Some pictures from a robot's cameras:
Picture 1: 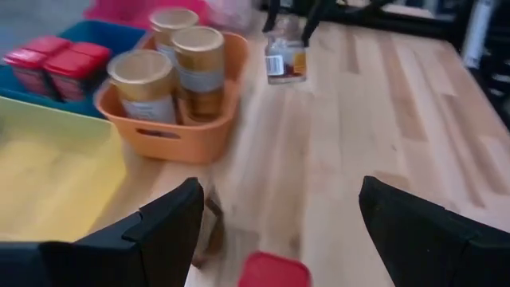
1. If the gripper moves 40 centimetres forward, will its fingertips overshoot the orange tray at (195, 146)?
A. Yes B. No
A. Yes
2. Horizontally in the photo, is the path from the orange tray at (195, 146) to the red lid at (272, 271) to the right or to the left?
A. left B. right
B. right
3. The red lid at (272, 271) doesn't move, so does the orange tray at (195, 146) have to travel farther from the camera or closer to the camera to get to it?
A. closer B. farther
A. closer
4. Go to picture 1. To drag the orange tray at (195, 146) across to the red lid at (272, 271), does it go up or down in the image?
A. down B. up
A. down
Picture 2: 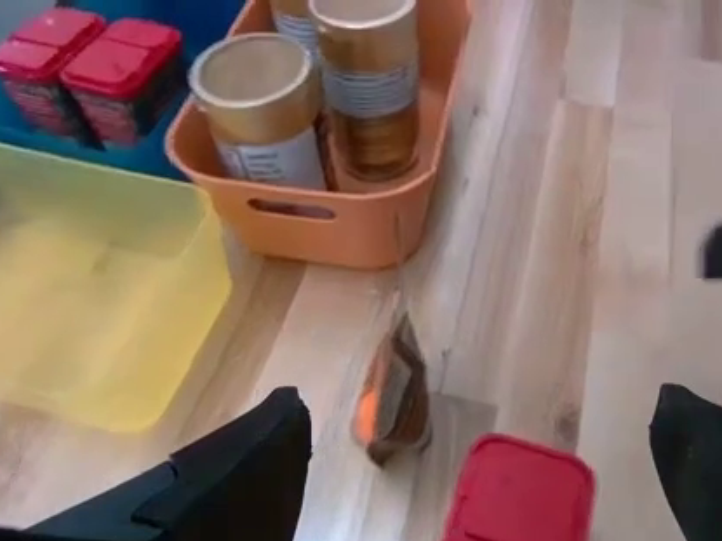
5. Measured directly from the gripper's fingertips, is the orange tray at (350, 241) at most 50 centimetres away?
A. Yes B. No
A. Yes
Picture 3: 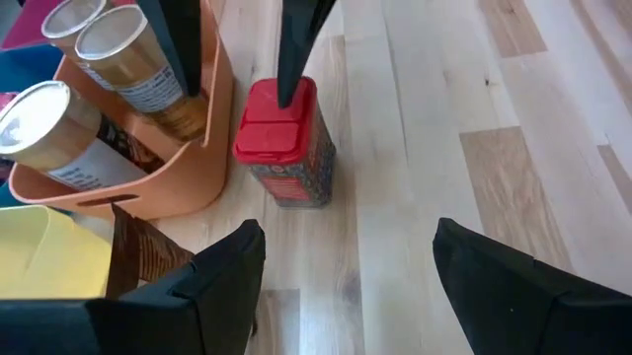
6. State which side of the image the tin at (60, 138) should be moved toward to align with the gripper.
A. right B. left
A. right
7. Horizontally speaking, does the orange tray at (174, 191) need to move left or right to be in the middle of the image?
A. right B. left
A. right
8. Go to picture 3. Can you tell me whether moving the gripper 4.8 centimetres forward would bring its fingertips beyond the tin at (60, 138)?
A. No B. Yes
A. No
